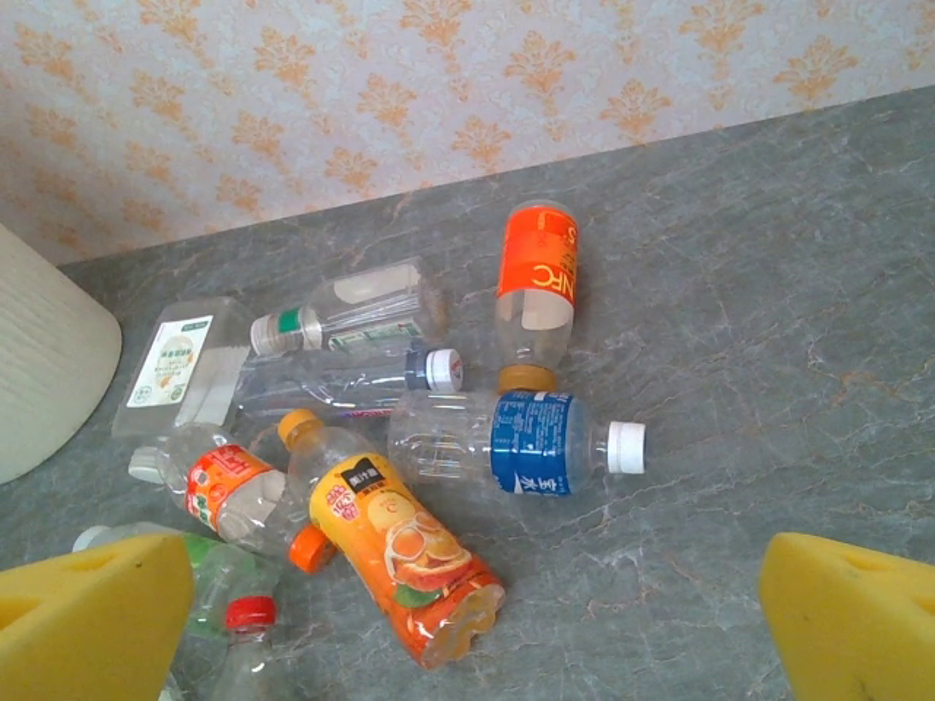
<question>what's the side-to-side gap from the fingers to the orange juice bottle at 395,541
Use m. No need to be exact. Tell me briefly.</question>
<answer>Roughly 0.05 m to the left.</answer>
<question>Measure the sideways offset of the blue-labelled bottle at 533,443 from the jaws. Use m. No need to be exact. Tell me briefly.</question>
<answer>It's 0.03 m to the right.</answer>
<question>How far does the arm still need to advance before the fingertips are even with the blue-labelled bottle at 533,443, in m? No need to be exact. Tell me briefly.</question>
<answer>That'd be 0.21 m.</answer>
<question>Determine the axial distance between the fingertips and the orange juice bottle at 395,541. Use m. No need to be exact. Tell me briefly.</question>
<answer>Around 0.18 m forward.</answer>
